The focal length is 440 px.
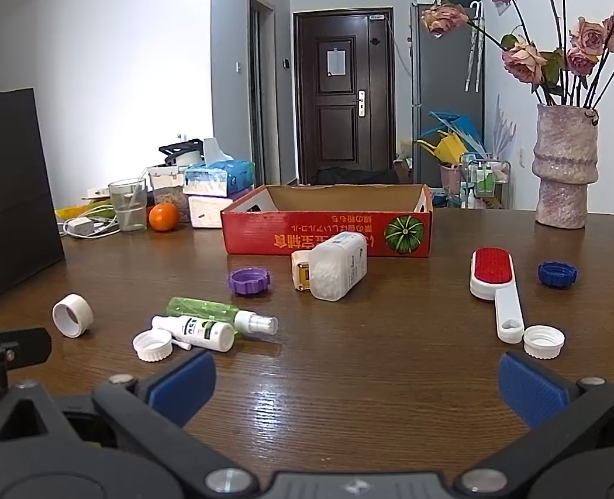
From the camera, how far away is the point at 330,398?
13.69 inches

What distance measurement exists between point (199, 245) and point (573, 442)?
75.7 centimetres

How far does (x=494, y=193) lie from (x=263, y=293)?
194.7cm

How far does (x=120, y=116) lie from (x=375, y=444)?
353.5 cm

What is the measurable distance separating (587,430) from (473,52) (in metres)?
3.466

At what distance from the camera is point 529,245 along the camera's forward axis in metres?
0.672

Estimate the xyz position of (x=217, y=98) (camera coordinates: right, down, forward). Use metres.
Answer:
(-0.699, -1.140, 3.147)

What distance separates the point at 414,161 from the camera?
133.41 inches

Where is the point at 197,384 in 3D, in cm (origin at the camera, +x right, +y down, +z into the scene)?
(-3.2, 3.8, 11.9)

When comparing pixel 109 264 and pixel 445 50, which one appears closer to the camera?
pixel 109 264

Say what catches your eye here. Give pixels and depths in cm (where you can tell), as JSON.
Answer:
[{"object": "red lint brush", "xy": [498, 285], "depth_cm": 47.3}, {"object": "white bottle", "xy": [197, 331], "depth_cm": 42.3}, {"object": "empty red cardboard box", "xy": [328, 232]}, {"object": "green spray bottle", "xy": [217, 311], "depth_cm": 45.5}, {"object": "white cap", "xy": [153, 346], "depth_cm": 41.4}, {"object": "purple cap", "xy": [249, 282], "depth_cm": 54.2}]

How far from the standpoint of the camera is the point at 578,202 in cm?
72.7

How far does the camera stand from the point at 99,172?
3.411m

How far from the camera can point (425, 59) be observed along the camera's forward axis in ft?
9.984

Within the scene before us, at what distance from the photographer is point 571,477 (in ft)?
0.159

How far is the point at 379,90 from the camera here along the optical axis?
4.809 meters

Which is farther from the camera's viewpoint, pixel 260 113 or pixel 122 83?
pixel 260 113

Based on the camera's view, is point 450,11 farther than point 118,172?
No
